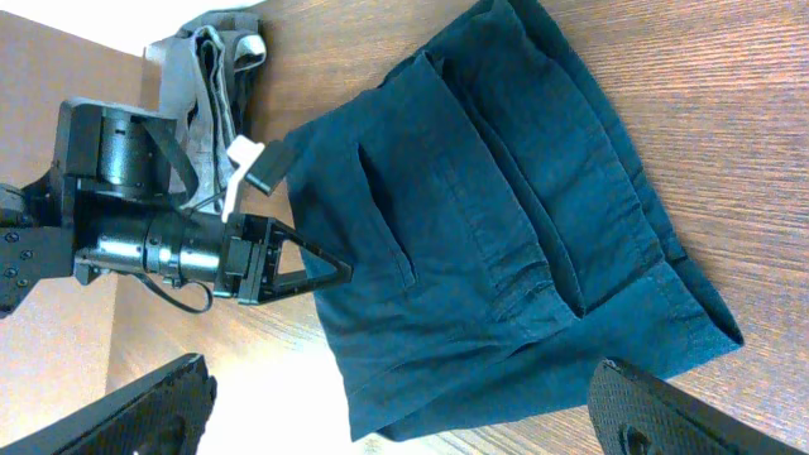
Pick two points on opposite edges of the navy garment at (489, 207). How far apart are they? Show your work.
Physical size ≈ 29.4 cm
Opposite edges: (435, 37), (554, 410)
Size in pixels = √((554 − 435)² + (410 − 37)²) = 392 px
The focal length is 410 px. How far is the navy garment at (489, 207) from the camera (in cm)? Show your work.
Depth = focal length × physical size / size in pixels = 410 × 29.4 / 392 = 30.8 cm
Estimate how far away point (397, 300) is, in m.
0.350
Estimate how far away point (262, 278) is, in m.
0.305
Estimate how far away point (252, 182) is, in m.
0.338
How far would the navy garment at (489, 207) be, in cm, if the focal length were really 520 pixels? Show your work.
Depth = focal length × physical size / size in pixels = 520 × 29.4 / 392 = 39.0 cm
